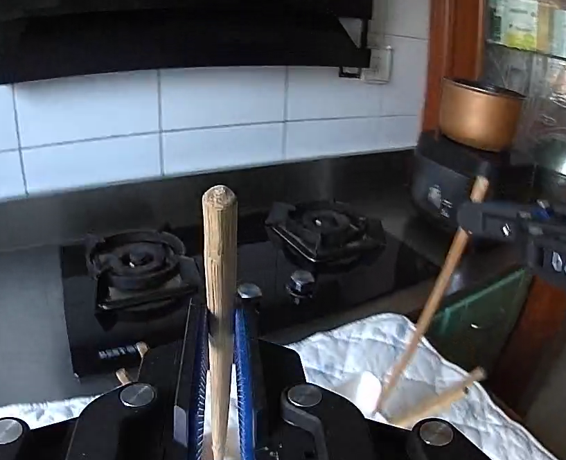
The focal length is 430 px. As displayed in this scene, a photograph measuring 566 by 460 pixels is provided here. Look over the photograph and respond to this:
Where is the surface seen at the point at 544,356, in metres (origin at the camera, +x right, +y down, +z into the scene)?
(0.795, 0.383, 1.071)

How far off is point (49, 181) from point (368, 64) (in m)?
0.852

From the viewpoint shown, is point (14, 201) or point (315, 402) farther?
point (14, 201)

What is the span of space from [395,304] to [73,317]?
580 millimetres

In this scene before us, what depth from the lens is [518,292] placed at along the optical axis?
101.6cm

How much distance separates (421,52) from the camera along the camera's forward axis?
1.225 meters

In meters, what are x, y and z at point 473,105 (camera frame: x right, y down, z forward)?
(0.452, -0.278, 0.897)

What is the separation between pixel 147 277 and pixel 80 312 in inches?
5.38

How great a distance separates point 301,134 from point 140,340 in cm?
71.3

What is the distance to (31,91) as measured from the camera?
75.7 cm

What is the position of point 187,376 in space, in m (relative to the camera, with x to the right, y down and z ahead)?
(-0.020, 0.033, 0.090)

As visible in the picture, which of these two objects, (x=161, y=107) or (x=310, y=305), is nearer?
(x=310, y=305)

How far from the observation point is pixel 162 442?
0.238 ft

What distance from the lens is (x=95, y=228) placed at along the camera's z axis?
93.3cm

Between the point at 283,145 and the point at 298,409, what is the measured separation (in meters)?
1.072

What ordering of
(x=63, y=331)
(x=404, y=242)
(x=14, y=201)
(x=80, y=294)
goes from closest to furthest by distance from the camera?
(x=63, y=331) < (x=80, y=294) < (x=14, y=201) < (x=404, y=242)

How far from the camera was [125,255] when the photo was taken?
2.575ft

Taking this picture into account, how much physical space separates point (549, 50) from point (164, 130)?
1.055 meters

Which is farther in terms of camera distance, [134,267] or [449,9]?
[449,9]

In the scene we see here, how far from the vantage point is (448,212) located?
988 millimetres

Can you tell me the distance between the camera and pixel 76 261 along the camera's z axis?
81.8cm

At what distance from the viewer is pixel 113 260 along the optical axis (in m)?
0.765

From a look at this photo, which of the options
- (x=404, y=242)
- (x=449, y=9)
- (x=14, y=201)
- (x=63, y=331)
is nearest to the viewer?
(x=63, y=331)
